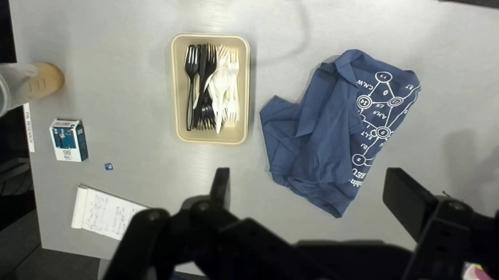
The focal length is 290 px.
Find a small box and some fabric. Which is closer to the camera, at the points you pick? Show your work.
Small box: pixel (66, 129), depth: about 65.6 cm
Fabric: pixel (328, 132), depth: about 59.0 cm
Compare the depths: 59.0 < 65.6
Answer: fabric
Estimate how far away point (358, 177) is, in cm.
63.2
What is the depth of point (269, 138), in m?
0.640
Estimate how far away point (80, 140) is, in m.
0.675
